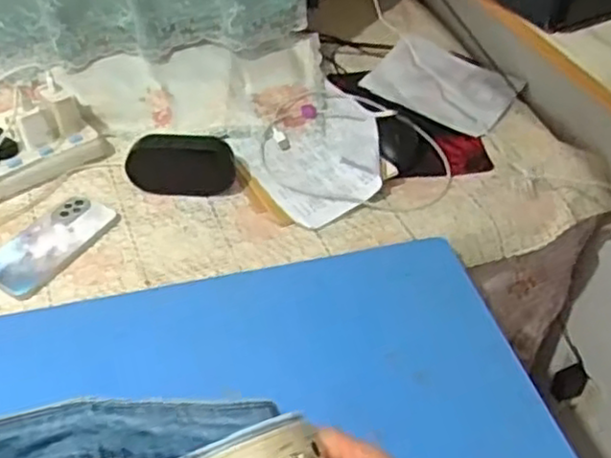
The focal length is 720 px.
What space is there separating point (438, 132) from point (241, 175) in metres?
0.304

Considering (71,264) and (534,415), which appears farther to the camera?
(71,264)

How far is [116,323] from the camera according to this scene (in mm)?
791

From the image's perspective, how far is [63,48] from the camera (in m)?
1.031

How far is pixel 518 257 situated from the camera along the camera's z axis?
965 millimetres

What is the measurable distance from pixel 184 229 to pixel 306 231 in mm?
153

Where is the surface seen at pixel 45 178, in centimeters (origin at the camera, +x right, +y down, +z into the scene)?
(-33.8, -6.6, 92.3)

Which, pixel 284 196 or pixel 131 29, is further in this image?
pixel 131 29

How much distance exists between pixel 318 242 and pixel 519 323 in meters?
0.389

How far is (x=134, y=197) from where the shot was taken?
0.935 metres

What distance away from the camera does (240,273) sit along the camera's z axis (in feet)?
2.755

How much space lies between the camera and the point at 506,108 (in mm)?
1079

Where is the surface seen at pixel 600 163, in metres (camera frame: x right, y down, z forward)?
(0.404, -0.090, 1.000)

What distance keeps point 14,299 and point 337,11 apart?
2.513ft

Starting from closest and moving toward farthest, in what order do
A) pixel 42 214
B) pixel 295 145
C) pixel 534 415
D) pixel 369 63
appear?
pixel 534 415 < pixel 42 214 < pixel 295 145 < pixel 369 63

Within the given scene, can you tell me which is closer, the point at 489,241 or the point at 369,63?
the point at 489,241

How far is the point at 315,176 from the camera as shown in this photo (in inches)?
37.70

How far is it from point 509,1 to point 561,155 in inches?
15.78

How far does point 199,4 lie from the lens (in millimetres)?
1051

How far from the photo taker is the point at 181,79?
1.071 meters

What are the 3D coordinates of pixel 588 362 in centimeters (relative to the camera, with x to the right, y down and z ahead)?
(44.1, 20.9, 113.7)

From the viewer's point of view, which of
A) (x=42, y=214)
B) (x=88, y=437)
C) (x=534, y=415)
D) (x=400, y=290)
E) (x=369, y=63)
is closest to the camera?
(x=88, y=437)

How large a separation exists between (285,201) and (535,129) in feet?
1.253
